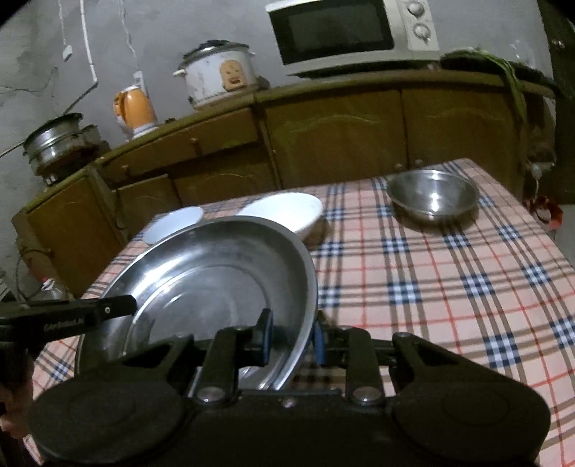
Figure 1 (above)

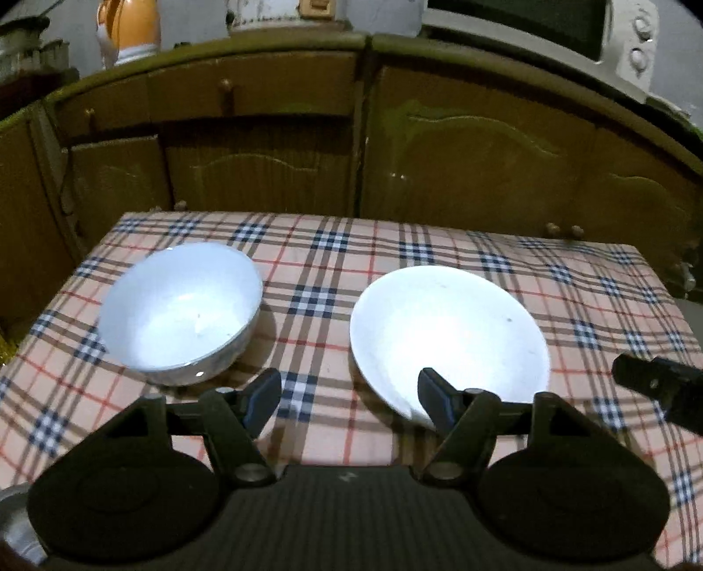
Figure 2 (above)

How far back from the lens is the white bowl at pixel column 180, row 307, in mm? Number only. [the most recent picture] 253
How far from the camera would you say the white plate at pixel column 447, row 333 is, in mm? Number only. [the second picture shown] 270
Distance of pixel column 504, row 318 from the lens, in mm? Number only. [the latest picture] 254
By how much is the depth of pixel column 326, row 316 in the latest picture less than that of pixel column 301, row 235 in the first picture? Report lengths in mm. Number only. 101
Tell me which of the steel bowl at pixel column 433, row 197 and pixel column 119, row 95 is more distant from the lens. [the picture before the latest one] pixel column 119, row 95
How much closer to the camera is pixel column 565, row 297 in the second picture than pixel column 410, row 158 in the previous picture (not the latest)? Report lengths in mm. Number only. 309
